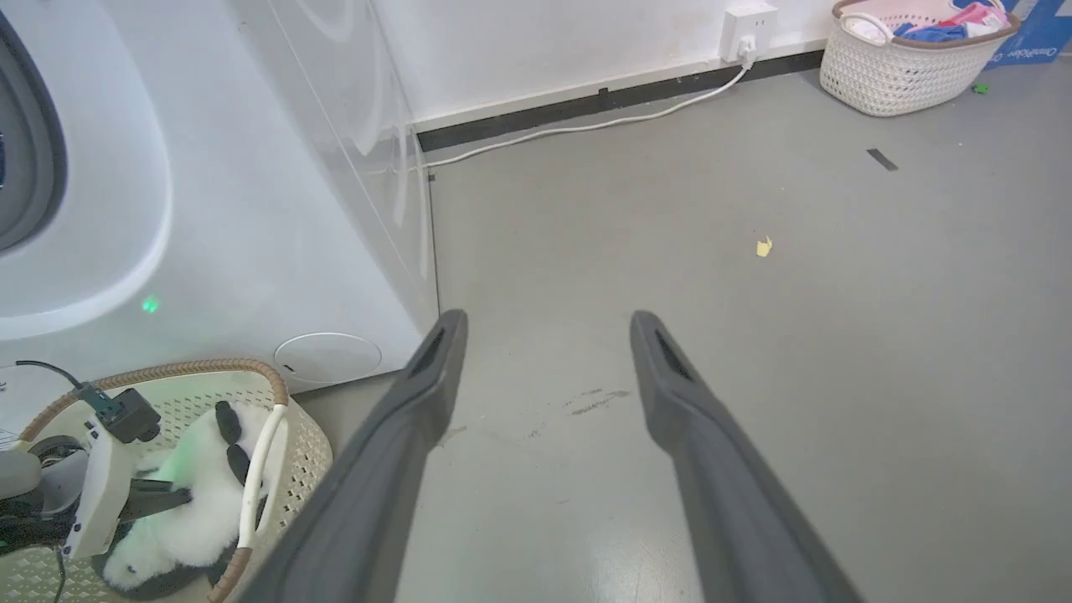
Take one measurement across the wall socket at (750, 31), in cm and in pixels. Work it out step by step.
Physical size ≈ 10.2 cm
Edge pixels: (722, 28), (772, 35)
Size in the image = √((772 − 722)² + (35 − 28)²) = 50 px
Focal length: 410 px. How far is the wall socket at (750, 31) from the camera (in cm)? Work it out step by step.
Distance = focal length × physical size / size in the image = 410 × 10.2 / 50 = 83.6 cm
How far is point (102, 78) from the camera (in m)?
0.233
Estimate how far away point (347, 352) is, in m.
0.464
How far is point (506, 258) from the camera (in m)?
0.662
